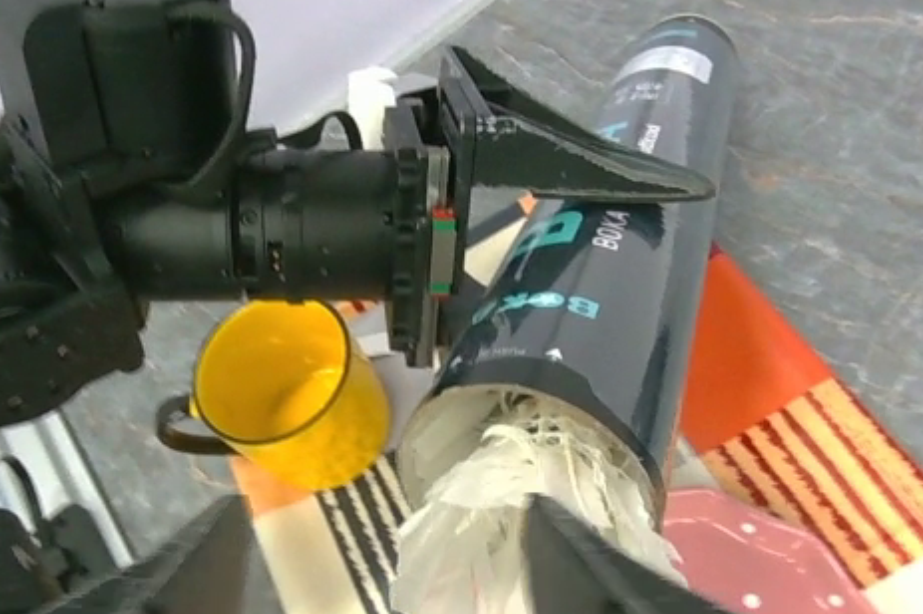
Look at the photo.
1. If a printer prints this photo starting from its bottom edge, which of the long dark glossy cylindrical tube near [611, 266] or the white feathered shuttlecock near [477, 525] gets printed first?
the white feathered shuttlecock
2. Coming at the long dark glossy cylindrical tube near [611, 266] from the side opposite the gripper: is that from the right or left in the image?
right
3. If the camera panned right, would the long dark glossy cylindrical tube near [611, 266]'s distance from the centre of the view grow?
no
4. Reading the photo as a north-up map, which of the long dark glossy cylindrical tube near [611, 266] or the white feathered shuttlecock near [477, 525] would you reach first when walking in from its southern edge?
the white feathered shuttlecock
